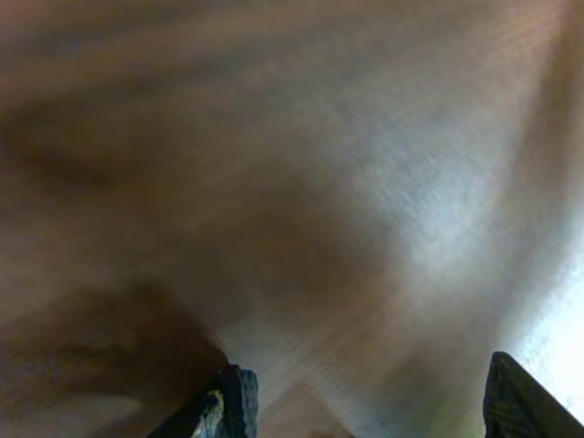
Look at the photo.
**Question:** How far away from the viewer does the spot at pixel 437,394 sit, in centimetres?
**Answer:** approximately 14.5 cm

**Question:** What's the depth to the spot at pixel 211,223, in centimetres?
**Answer:** approximately 9.0 cm

**Question:** What's the length of the vector from the spot at pixel 275,341 to the spot at pixel 286,10, in centimetres?
**Answer:** approximately 6.9 cm

**Question:** Is it the spot at pixel 406,283 or the spot at pixel 111,409 that's farther from the camera?
**Answer:** the spot at pixel 406,283

